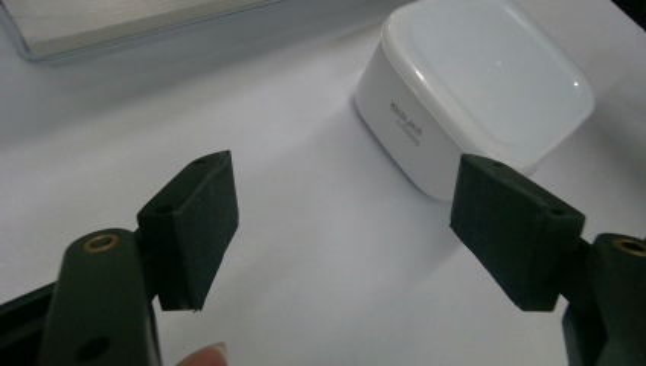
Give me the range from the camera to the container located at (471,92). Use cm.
Estimated at 17.4 centimeters.
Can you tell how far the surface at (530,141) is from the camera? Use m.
Estimated at 0.171 meters.
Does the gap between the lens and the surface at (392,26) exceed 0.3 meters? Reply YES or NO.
NO
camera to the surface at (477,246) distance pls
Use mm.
96 millimeters.
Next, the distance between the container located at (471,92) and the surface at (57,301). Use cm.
That's roughly 18.4 centimeters.
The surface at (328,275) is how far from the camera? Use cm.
I'd say 17.7 centimeters.
